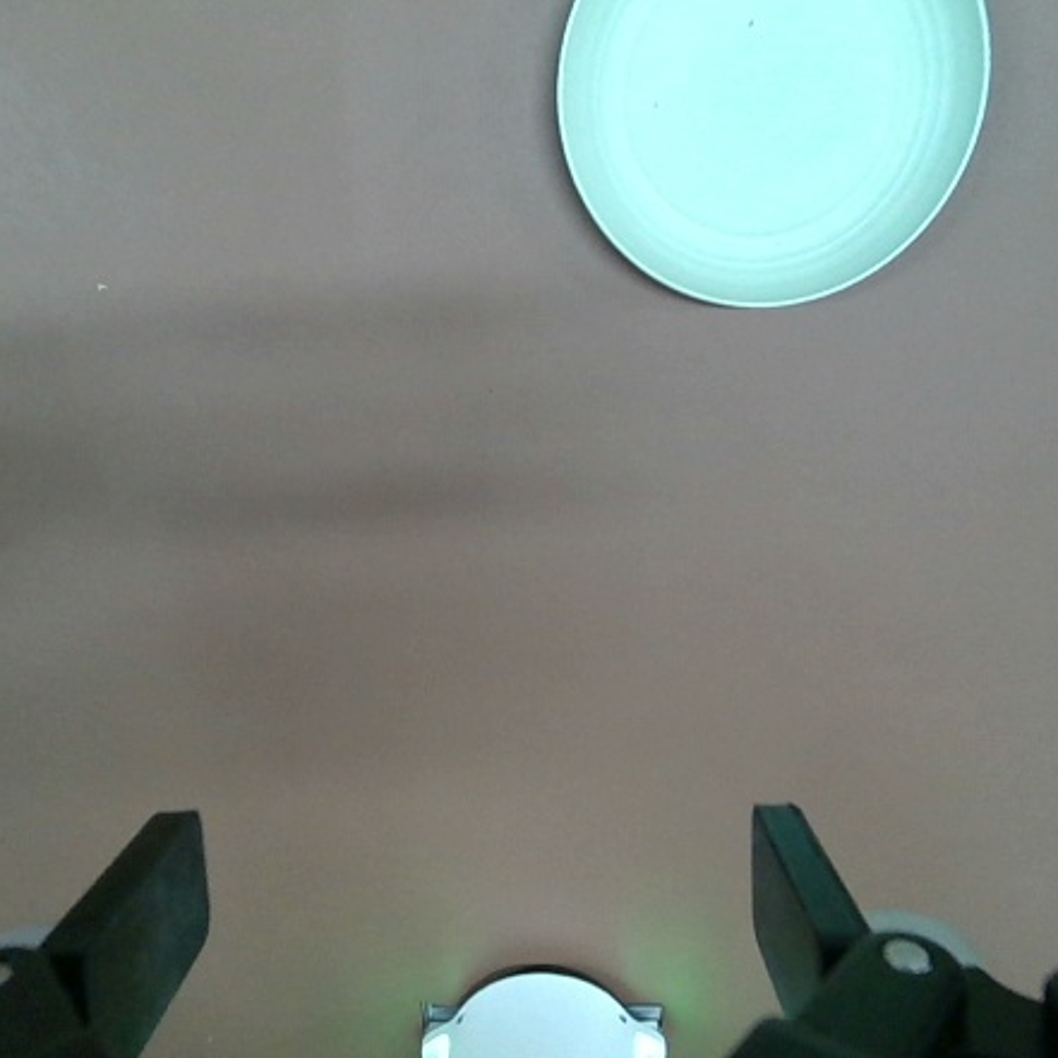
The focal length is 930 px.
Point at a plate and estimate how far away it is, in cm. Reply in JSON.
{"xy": [771, 75], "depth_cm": 50.0}
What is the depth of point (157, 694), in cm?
63.3
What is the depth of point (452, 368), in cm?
55.8
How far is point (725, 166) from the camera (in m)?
0.515
